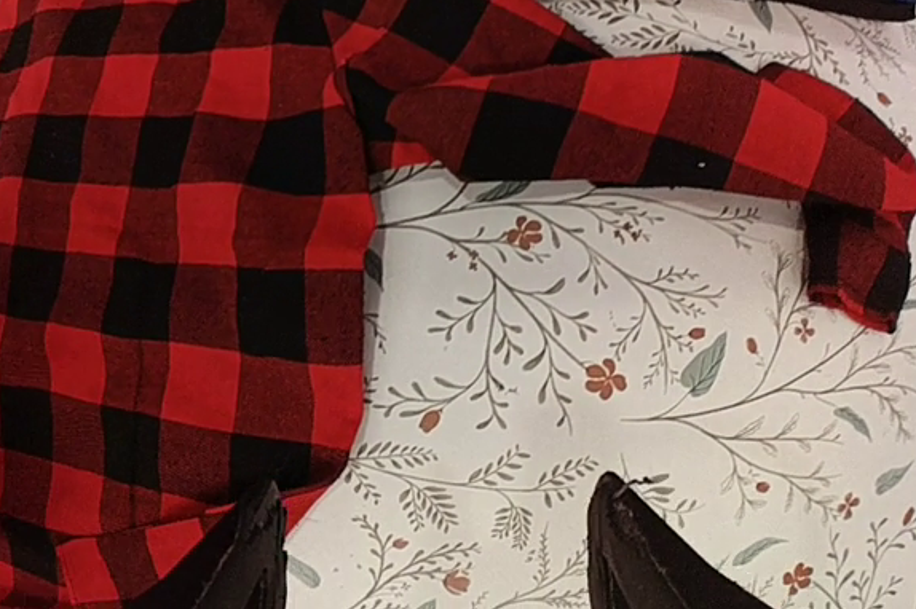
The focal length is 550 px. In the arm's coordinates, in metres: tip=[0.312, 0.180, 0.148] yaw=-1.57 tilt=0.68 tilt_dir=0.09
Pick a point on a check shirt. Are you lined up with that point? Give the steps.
Check shirt: at (176, 62)
Spot straight below the gripper: (458, 420)
Gap right in the image ~ -0.151 m
Gap up in the image ~ 0.185 m
Image right, in the arm's axes = (cos(yaw), sin(yaw)) = (cos(-1.57), sin(-1.57)) = (0.001, -1.000)
Image up, in the arm's axes = (-sin(yaw), cos(yaw)) = (1.000, 0.001)
Move = gap right * image right + gap up * image up = -0.151 * (0.001, -1.000) + 0.185 * (1.000, 0.001) = (0.185, 0.151) m
Target = tip + move = (0.312, 0.180) + (0.185, 0.151) = (0.497, 0.331) m
Length of the move = sqrt(0.185**2 + 0.151**2) = 0.239 m
Lined up (within 0.02 m)? 0.239 >= 0.02, so no
